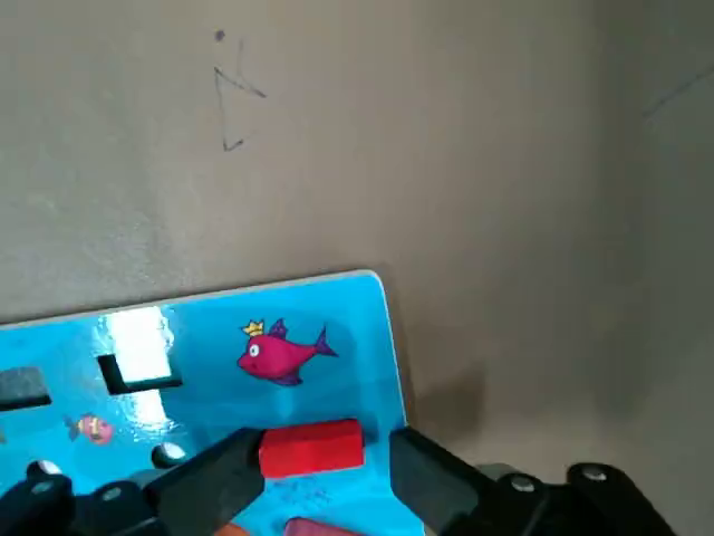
the toy board at (325, 391) horizontal offset from tool tip ... left: 2 mm
the toy board at (325, 391) depth (from camera) ... 139 mm
